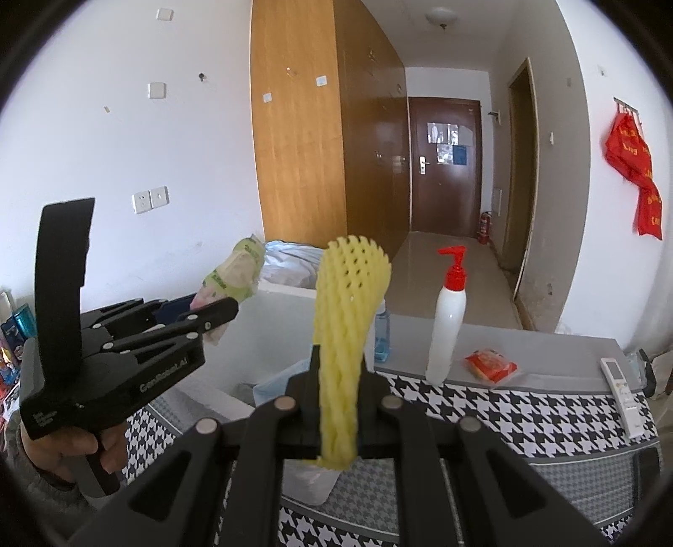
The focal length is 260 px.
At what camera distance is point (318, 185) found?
134.9 centimetres

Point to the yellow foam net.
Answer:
(345, 320)

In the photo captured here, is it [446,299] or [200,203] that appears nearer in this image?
[446,299]

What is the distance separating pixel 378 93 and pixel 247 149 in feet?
3.899

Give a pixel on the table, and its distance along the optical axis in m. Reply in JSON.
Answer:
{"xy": [526, 408], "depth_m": 0.263}

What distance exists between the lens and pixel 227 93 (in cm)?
105.0

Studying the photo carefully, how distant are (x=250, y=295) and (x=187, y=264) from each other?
112.4 centimetres

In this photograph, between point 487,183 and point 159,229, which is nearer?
point 159,229

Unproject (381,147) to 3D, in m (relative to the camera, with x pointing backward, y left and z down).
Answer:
(-1.846, -0.357, -1.121)

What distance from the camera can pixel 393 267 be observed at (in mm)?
2557

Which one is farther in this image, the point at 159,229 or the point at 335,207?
the point at 335,207

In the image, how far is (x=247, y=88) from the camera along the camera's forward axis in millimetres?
1157

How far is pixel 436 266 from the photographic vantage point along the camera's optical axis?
2.540m

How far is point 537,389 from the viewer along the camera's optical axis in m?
0.286

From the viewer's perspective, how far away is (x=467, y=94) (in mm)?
2447

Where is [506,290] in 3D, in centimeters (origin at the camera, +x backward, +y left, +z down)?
(-198.9, -154.3, 3.7)

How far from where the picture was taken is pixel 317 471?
15.6 centimetres

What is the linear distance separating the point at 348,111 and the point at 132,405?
1512 mm

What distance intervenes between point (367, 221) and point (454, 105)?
261.2 centimetres
